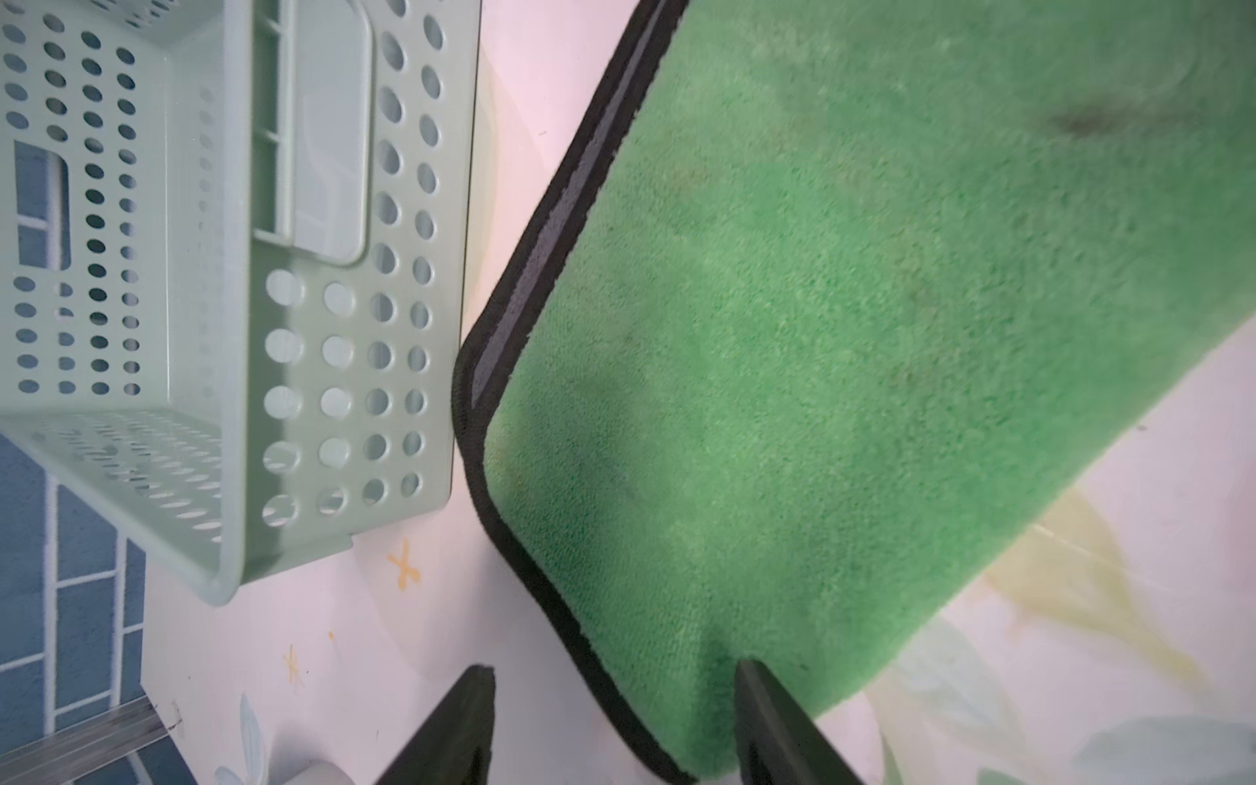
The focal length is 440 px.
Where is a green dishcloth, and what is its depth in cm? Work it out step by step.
Pixel: (913, 254)
Opposite edges: (660, 67), (1065, 487)
Span in pixels = √((1065 − 660)² + (487 − 67)²) = 583 px
Real span ≈ 14.7 cm
Distance = focal length × real span / span in pixels = 440 × 14.7 / 583 = 11.1 cm
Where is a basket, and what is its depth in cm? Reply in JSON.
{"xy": [237, 151], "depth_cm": 10.2}
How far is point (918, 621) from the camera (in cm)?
11.0
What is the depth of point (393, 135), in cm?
13.9
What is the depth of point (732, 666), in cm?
13.0
